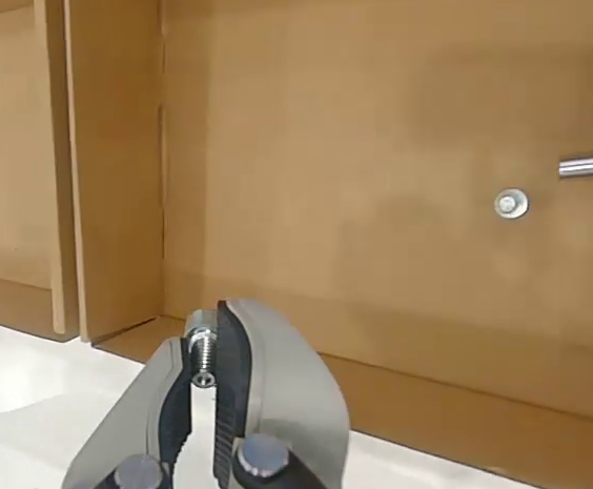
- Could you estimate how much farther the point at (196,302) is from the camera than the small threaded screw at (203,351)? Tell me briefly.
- 0.185m farther.
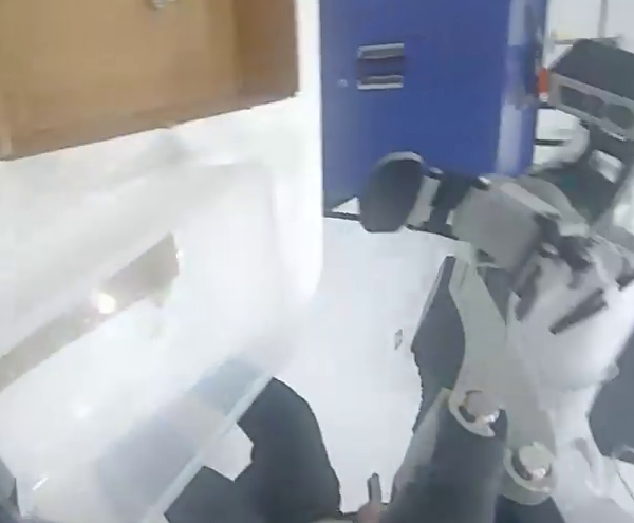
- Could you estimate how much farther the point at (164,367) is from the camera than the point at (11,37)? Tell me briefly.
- 0.191m farther.
